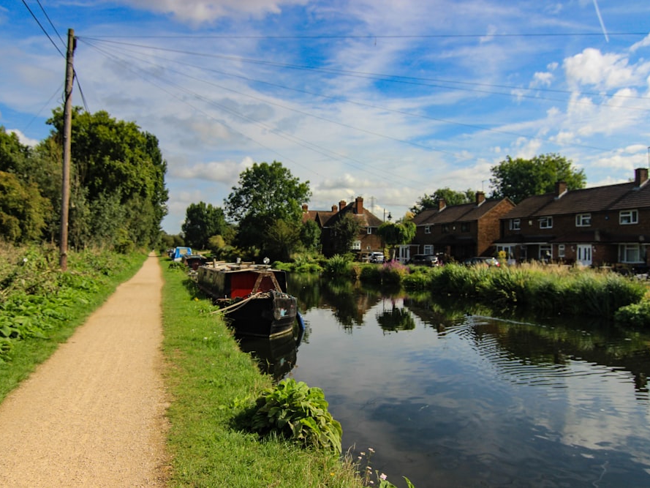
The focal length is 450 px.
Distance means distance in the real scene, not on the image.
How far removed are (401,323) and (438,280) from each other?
11.5 metres

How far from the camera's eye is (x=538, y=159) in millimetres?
69948

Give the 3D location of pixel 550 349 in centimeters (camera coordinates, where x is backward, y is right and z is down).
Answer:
(-1332, 655, 306)

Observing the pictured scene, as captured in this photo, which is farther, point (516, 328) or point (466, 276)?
point (466, 276)

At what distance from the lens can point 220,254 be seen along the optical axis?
70149mm

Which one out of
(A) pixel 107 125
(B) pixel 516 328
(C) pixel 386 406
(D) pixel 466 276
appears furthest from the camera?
(A) pixel 107 125

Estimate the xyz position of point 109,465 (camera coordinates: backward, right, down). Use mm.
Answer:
(-4107, -2002, 2056)

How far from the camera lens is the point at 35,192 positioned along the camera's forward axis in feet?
65.9

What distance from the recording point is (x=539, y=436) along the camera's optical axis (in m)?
7.40

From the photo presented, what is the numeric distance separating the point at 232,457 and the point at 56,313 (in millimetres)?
7839

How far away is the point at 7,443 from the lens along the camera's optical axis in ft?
14.4

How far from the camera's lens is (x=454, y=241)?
51266mm

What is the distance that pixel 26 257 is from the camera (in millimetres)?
13825

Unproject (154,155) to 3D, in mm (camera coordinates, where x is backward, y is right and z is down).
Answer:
(-65035, -24946, -12934)

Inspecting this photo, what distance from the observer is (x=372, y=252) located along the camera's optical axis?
57.2 meters

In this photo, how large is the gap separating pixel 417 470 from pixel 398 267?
93.6 ft

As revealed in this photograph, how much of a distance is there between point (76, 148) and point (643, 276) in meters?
35.8

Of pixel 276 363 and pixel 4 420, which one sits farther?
pixel 276 363

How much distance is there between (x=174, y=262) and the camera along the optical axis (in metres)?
42.7

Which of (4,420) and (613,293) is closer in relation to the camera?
(4,420)

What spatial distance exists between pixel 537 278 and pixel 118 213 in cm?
2687

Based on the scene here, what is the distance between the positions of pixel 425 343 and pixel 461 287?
1301cm

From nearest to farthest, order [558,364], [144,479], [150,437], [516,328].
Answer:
[144,479]
[150,437]
[558,364]
[516,328]
